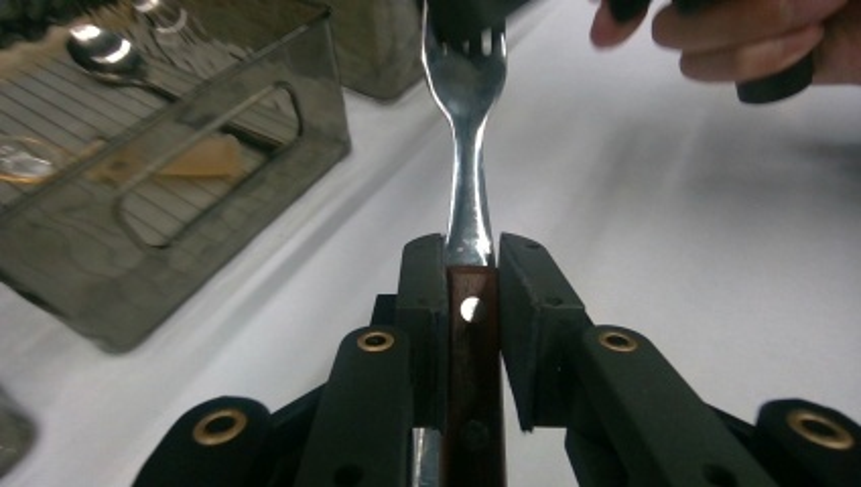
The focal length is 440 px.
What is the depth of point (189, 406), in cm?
16.1
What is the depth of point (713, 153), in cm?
24.3
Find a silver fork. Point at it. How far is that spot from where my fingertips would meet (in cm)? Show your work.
Where the fingertips would meet: pixel (468, 272), depth ≈ 11.4 cm
Silver fork: pixel (464, 65), depth ≈ 11.2 cm
Ahead = object depth - fingertip depth = 11.2 - 11.4 = -0.2 cm
Right of the fingertips ≈ -0.1 cm
Down from the fingertips ≈ -5.3 cm
Total distance = sqrt(ahead^2 + right^2 + down^2) = sqrt((-0.2)^2 + (-0.1)^2 + (-5.3)^2) = 5.3 cm
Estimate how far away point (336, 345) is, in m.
0.176
